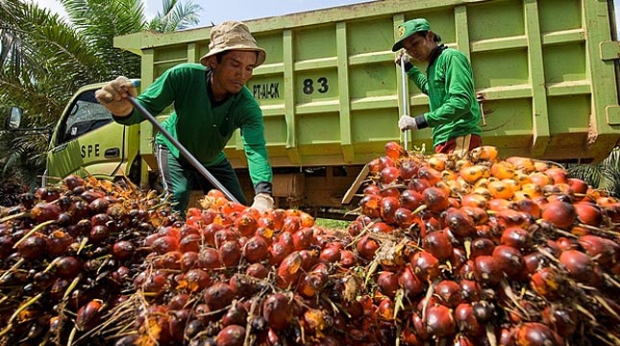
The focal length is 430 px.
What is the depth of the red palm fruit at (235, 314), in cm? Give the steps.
Endpoints: (223, 316), (247, 316)
Physical size ≈ 5.7 cm
Size in the image = 247 - 223 = 24 px
Depth = focal length × physical size / size in the image = 430 × 5.7 / 24 = 102.1 cm
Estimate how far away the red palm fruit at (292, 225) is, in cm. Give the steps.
Endpoints: (282, 226), (300, 226)
Physical size ≈ 5.1 cm
Size in the image = 300 - 282 = 18 px
Depth = focal length × physical size / size in the image = 430 × 5.1 / 18 = 121.8 cm
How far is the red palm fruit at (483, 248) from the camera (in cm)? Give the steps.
Endpoints: (470, 246), (495, 246)
Physical size ≈ 5.8 cm
Size in the image = 495 - 470 = 25 px
Depth = focal length × physical size / size in the image = 430 × 5.8 / 25 = 99.8 cm
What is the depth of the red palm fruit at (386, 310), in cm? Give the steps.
Endpoints: (386, 297), (386, 320)
Physical size ≈ 6.0 cm
Size in the image = 320 - 297 = 23 px
Depth = focal length × physical size / size in the image = 430 × 6.0 / 23 = 112.2 cm
